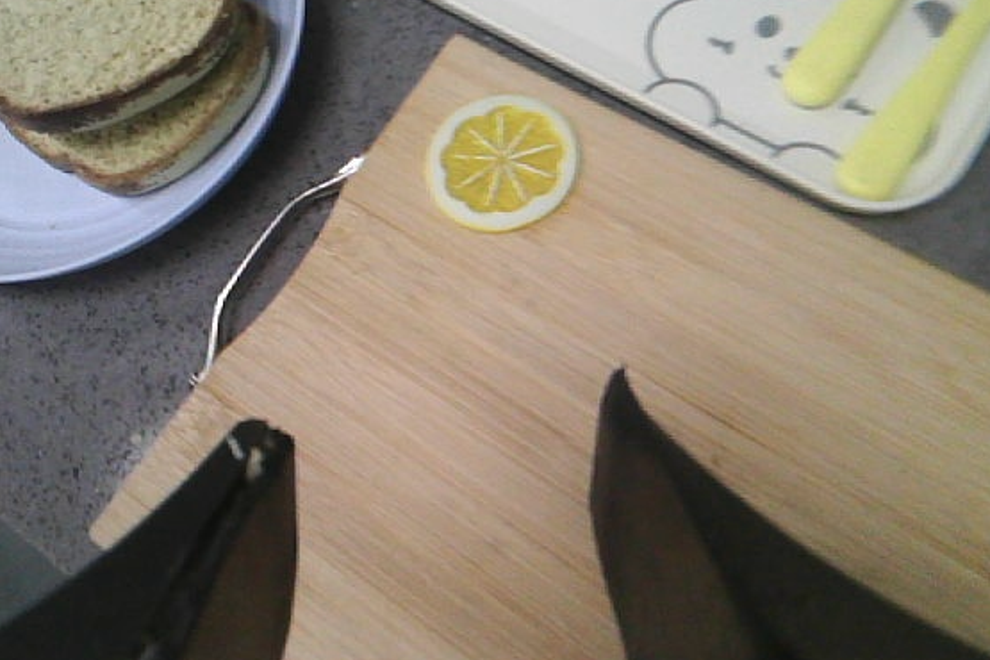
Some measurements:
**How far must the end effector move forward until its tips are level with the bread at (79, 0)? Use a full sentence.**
For the fingertips to be even with the bread at (79, 0), the arm must advance 10 in.

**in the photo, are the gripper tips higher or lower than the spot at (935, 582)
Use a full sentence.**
The gripper tips are higher in the photo.

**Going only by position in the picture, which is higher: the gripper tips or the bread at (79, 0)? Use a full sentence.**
In the picture, the bread at (79, 0) appears higher than the gripper tips.

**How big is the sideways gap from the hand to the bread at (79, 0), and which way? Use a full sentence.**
The side offset from the fingertips to the bread at (79, 0) works out to 5 in left.

